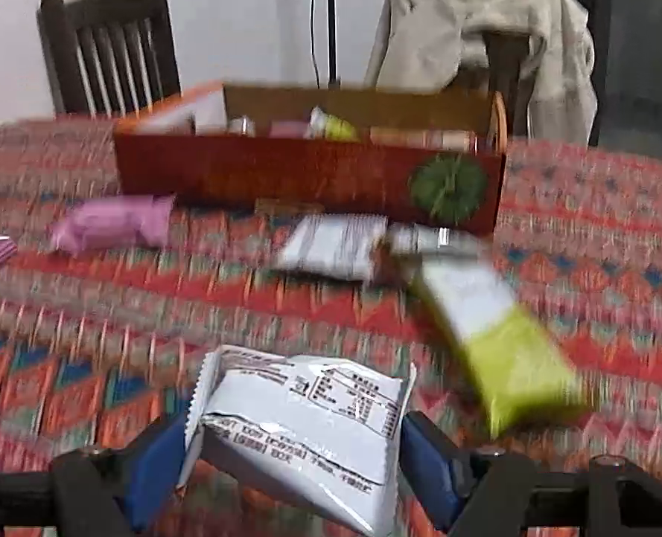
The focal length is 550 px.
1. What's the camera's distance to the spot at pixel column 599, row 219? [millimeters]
Depth: 450 mm.
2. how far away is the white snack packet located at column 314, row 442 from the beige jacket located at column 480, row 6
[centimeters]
Straight line: 128.9 cm.
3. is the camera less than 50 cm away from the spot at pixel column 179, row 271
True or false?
True.
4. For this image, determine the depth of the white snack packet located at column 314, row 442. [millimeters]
Depth: 126 mm.
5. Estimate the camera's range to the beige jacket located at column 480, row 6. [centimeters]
Roughly 117.1 cm from the viewpoint.
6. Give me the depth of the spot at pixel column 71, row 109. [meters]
Looks like 0.970 m.
